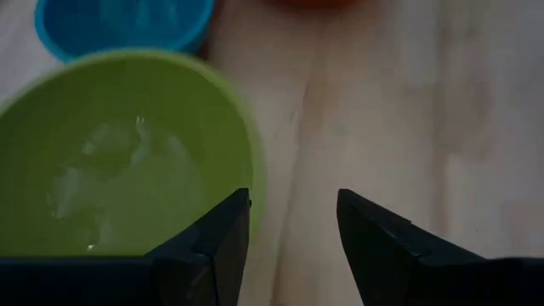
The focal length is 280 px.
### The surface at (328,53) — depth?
29.2 cm.

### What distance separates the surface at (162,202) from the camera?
23.1 cm.

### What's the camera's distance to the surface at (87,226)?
21.7 cm.

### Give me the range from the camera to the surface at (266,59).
28.9 cm.

